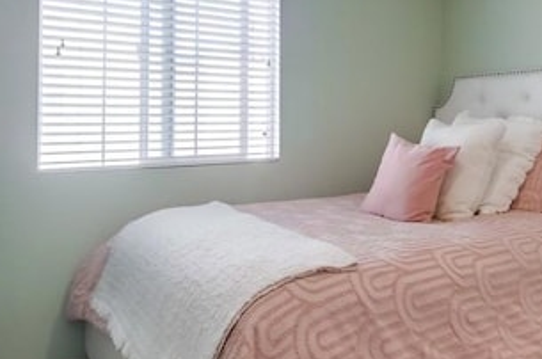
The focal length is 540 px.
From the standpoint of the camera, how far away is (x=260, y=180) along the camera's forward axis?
3157 millimetres

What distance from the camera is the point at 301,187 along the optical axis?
3.28 m

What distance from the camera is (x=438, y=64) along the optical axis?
3.71m

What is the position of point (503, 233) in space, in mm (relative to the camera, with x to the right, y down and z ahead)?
(895, 211, 2005)

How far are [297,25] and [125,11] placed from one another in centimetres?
96

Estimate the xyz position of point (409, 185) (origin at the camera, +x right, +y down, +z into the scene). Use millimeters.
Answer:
(621, 27, 2368)

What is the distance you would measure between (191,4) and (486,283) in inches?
79.9

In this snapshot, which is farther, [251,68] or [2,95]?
[251,68]

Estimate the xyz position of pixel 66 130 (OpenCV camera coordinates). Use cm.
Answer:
(-91, -24, 269)

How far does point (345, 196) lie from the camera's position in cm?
321

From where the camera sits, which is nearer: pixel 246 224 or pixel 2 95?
pixel 246 224

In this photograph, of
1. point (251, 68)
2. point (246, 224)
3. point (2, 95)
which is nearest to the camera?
point (246, 224)

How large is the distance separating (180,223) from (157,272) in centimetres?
31

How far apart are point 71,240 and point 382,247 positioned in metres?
1.58

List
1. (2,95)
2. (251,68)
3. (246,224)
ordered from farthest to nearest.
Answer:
(251,68), (2,95), (246,224)

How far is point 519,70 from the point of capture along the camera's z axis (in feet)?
10.2

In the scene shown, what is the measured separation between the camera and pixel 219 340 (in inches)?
57.2

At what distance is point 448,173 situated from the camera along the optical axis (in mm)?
2435

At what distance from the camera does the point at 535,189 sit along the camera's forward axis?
8.09 feet

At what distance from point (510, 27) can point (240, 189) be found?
1939 millimetres

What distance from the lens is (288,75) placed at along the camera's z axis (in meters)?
3.17

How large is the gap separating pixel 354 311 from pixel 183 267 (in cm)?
59

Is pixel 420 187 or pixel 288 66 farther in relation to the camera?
pixel 288 66
